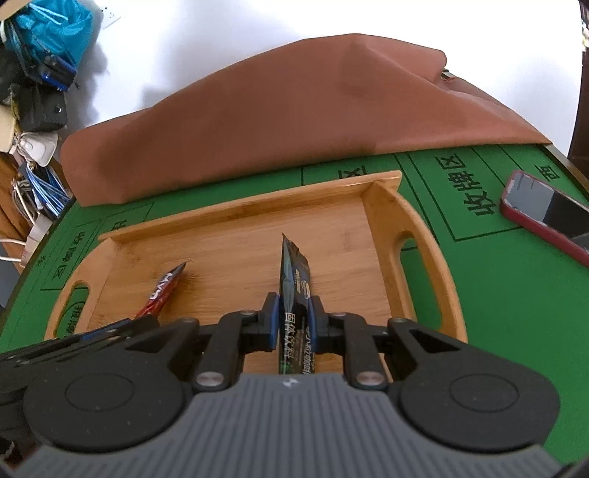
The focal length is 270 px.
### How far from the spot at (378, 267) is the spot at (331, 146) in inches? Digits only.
7.2

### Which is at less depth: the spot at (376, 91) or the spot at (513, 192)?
spot at (513, 192)

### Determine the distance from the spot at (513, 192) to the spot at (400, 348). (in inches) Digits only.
9.5

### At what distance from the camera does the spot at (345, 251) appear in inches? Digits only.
8.6

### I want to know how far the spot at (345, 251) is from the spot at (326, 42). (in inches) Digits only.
14.1

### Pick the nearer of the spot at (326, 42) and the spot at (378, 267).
spot at (378, 267)

